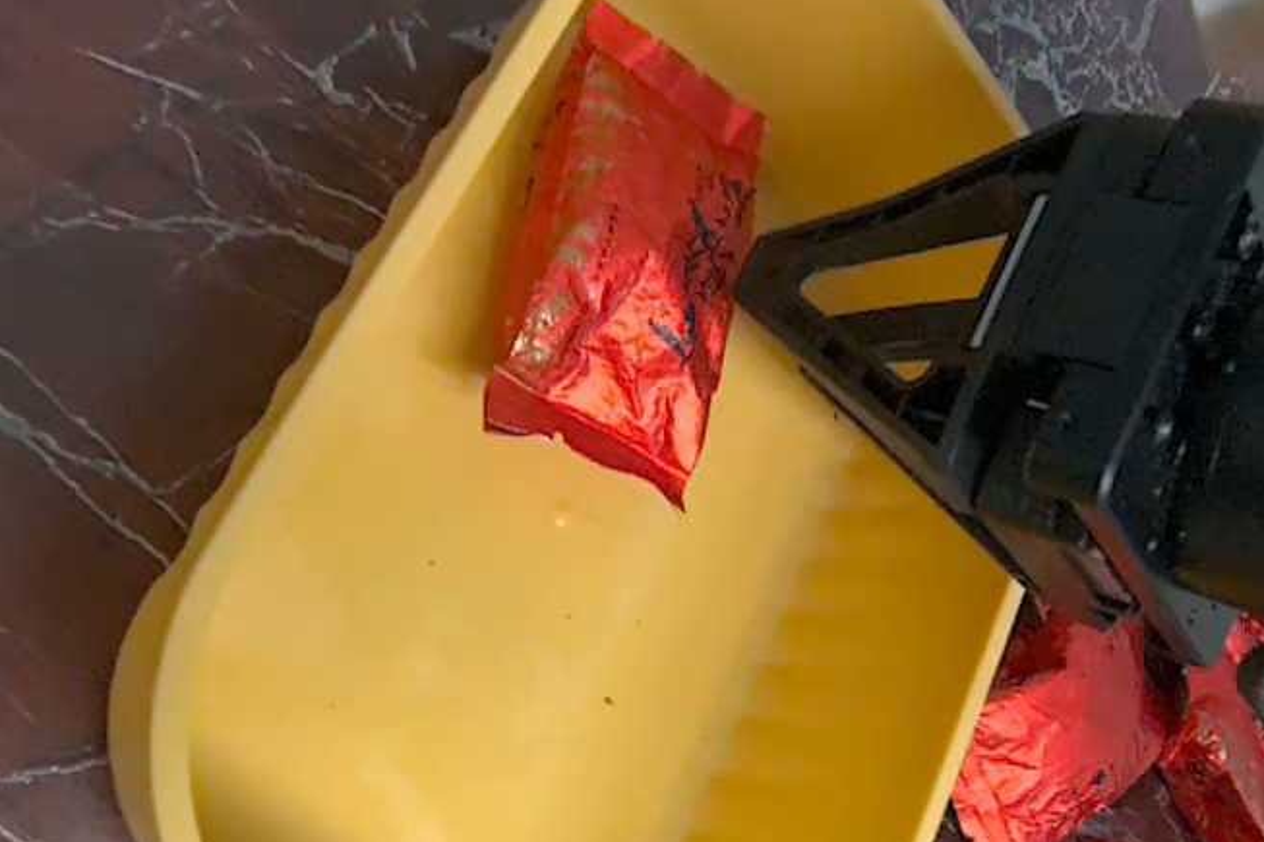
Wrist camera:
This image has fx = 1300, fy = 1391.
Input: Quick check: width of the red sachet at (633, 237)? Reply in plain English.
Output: 5.0 centimetres
